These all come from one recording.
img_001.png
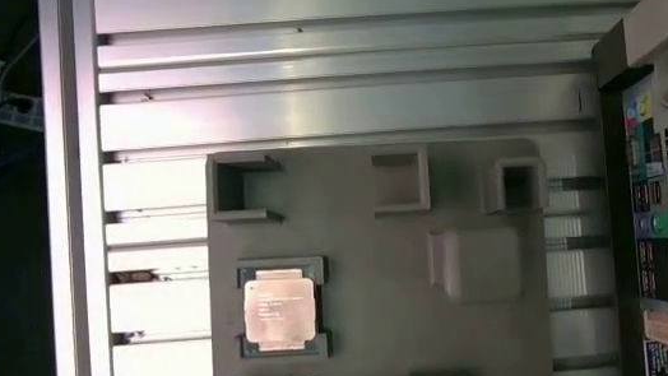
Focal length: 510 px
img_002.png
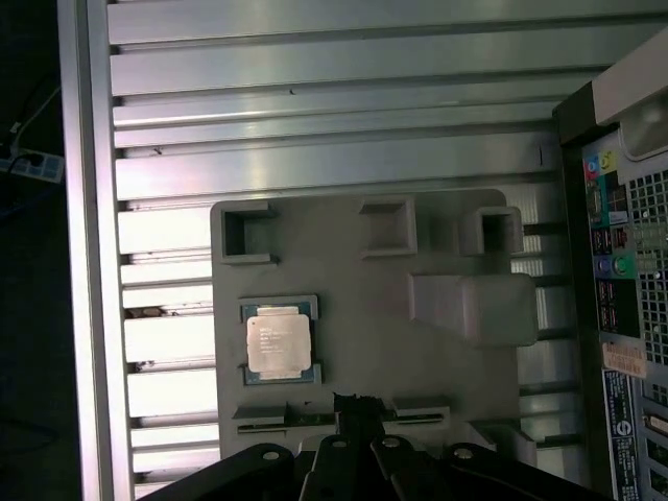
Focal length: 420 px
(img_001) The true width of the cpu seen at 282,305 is 4.3cm.
